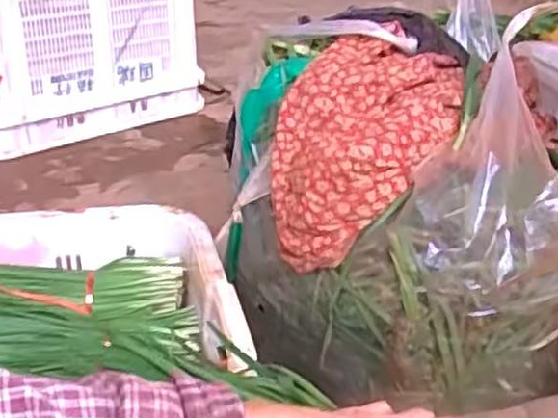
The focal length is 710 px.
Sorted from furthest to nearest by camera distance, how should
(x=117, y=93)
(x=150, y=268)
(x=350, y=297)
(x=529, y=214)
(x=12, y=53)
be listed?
(x=117, y=93) → (x=12, y=53) → (x=150, y=268) → (x=350, y=297) → (x=529, y=214)

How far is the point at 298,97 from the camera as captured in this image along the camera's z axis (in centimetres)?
79.3

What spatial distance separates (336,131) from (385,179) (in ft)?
0.258

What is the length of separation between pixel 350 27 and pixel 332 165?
0.296 meters

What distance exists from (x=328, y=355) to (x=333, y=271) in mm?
98

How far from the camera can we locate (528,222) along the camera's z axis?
60.2 centimetres

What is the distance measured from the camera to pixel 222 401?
342mm

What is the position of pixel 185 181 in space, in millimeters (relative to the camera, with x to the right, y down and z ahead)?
(-228, -67, 1765)

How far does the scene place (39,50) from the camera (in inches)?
67.95

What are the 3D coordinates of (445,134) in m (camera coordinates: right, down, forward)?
(0.161, -0.072, 0.680)

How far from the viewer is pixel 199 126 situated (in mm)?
2040

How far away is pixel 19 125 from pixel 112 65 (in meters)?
0.290

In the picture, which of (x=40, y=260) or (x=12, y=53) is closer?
(x=40, y=260)

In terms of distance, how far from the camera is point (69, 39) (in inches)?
69.94

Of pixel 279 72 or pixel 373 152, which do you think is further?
pixel 279 72

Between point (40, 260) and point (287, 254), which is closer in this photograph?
point (287, 254)

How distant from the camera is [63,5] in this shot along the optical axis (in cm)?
174.4

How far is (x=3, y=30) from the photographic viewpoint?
166.3 cm

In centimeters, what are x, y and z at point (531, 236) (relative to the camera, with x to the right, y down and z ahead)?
(21.8, 2.4, 60.3)

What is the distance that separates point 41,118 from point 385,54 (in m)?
1.170

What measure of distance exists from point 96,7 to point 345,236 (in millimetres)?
1344

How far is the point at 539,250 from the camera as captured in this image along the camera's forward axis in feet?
1.989

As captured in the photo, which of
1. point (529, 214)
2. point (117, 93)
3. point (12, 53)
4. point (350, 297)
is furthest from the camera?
point (117, 93)
